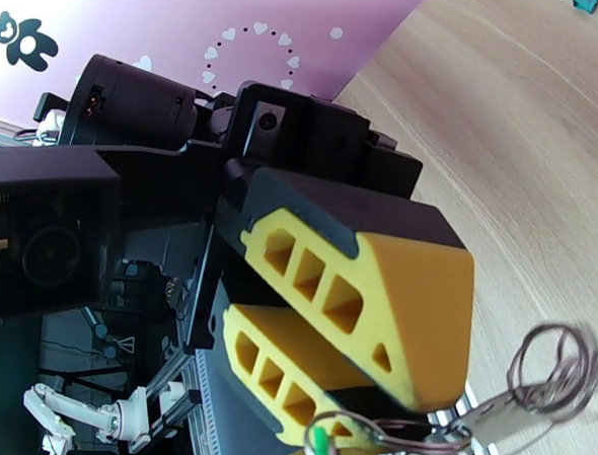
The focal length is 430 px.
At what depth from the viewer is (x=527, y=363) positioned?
328 mm

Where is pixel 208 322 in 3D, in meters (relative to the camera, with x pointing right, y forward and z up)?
(-0.032, 0.143, -0.032)

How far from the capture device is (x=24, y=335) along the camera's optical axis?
9.557 ft

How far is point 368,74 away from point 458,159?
0.262m

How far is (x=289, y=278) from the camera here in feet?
0.331

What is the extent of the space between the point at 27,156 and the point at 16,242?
2.5cm

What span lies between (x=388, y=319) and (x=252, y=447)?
2.041 ft

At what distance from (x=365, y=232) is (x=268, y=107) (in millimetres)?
62

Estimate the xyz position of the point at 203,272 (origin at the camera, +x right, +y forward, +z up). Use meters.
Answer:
(-0.031, 0.134, -0.014)

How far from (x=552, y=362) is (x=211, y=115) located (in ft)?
1.092

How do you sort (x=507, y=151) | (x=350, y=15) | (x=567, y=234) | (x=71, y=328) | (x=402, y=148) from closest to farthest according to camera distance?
(x=567, y=234) < (x=507, y=151) < (x=402, y=148) < (x=350, y=15) < (x=71, y=328)

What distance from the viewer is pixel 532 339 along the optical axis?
0.331m

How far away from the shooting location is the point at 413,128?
534 millimetres

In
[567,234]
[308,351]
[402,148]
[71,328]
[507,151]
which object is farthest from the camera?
[71,328]

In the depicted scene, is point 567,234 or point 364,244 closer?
point 364,244

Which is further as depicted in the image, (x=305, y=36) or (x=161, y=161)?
(x=305, y=36)

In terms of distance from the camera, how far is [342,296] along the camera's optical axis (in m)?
0.094

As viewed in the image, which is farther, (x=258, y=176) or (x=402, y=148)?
(x=402, y=148)

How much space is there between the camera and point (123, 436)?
2.916 feet

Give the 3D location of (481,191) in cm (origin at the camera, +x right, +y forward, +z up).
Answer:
(19.4, 42.5, 4.1)

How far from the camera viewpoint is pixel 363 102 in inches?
25.08

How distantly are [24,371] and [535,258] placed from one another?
140.56 inches

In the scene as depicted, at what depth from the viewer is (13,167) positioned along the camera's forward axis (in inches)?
3.41
